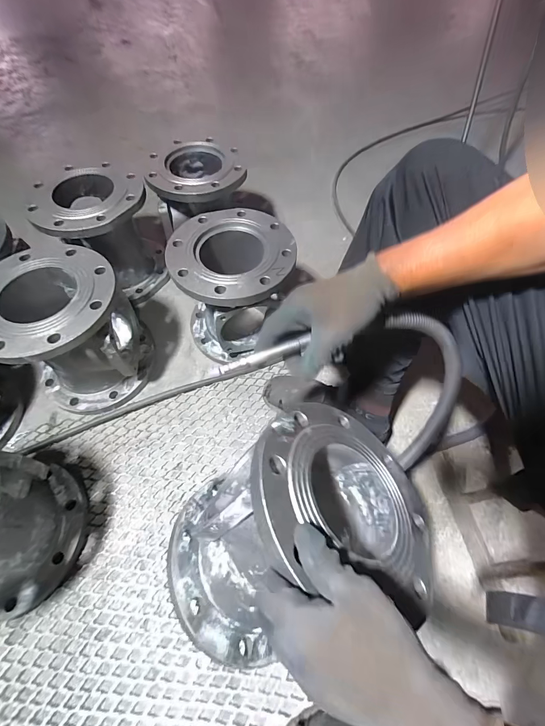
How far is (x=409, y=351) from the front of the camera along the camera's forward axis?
21.53 inches

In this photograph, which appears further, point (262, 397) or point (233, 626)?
point (262, 397)

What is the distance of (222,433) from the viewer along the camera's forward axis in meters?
0.686

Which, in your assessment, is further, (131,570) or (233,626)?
(131,570)

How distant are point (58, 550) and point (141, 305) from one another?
1.777 feet

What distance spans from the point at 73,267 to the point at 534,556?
0.959 meters

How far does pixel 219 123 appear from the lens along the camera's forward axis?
5.061ft

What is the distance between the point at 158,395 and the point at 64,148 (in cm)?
118.7

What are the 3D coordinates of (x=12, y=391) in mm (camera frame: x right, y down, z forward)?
(-548, 57, 697)

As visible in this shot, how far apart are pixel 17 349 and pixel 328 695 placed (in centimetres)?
56.2

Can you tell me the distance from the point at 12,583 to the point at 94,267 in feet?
1.718

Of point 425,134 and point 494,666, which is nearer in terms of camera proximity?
point 494,666

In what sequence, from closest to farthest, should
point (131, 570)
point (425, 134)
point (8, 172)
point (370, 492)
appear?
point (370, 492), point (131, 570), point (8, 172), point (425, 134)

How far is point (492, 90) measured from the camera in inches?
49.98

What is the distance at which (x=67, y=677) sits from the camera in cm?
51.1

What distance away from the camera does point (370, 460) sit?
1.392 ft

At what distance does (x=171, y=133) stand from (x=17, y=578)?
1811 mm

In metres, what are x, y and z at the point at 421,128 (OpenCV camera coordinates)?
(0.625, -0.984, 1.299)

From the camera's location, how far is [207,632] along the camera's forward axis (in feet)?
1.359

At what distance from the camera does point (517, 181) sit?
10.95 inches

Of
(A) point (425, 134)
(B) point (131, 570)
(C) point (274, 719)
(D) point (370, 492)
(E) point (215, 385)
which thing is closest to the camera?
(D) point (370, 492)

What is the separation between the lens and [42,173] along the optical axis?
114.1 cm

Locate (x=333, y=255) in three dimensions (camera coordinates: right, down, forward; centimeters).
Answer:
(18.8, -33.2, 97.0)
